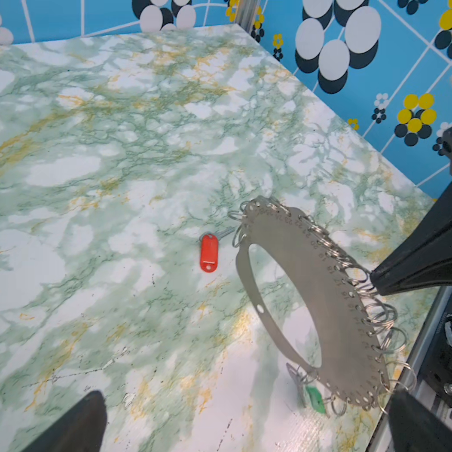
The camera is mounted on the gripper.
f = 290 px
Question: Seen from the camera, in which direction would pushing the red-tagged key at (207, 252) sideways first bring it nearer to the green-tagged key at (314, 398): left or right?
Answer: Right

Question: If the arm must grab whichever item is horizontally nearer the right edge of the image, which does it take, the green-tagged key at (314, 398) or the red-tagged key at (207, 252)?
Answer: The green-tagged key

